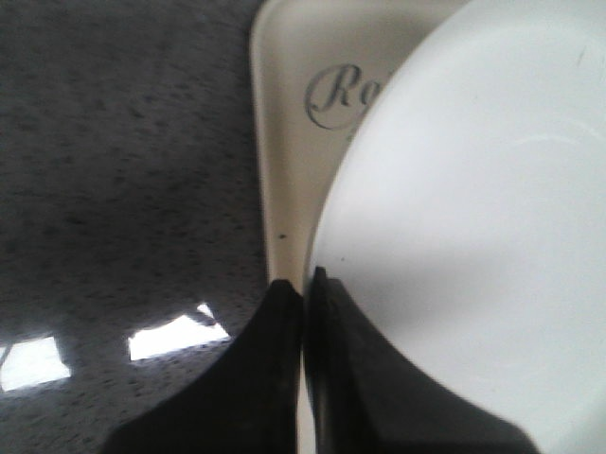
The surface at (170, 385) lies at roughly 20.1 centimeters from the camera.
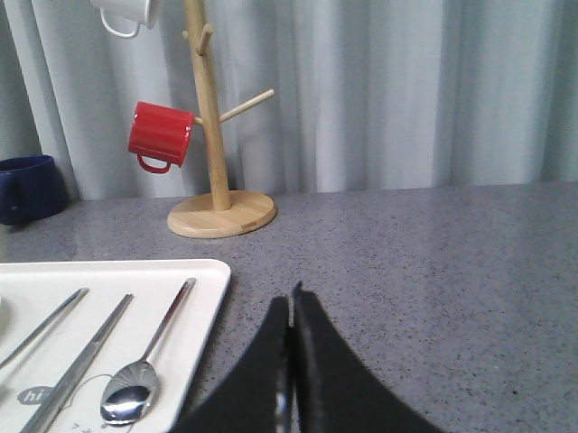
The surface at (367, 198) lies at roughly 64.9 centimeters from the camera.
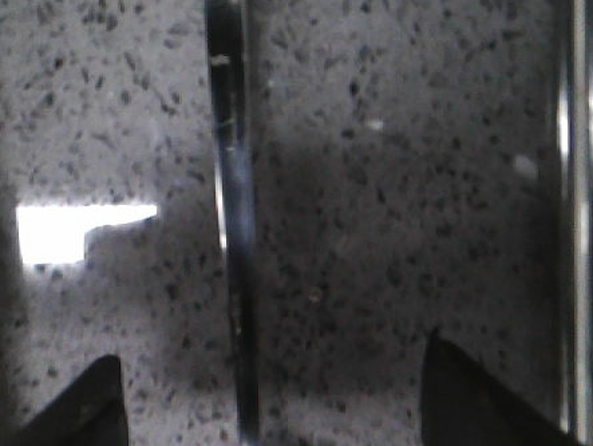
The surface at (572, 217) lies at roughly 13.0 centimeters from the camera.
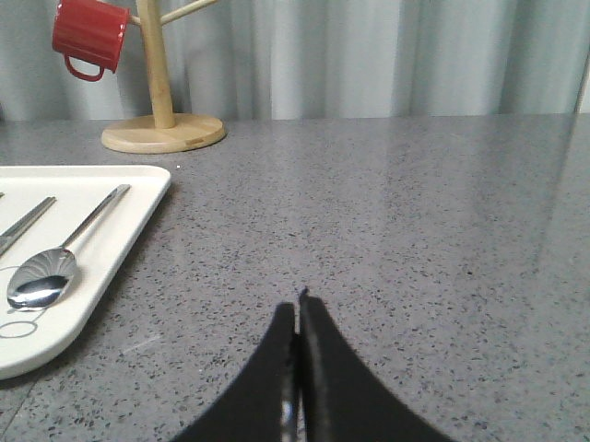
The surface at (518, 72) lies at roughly 64.9 centimeters from the camera.
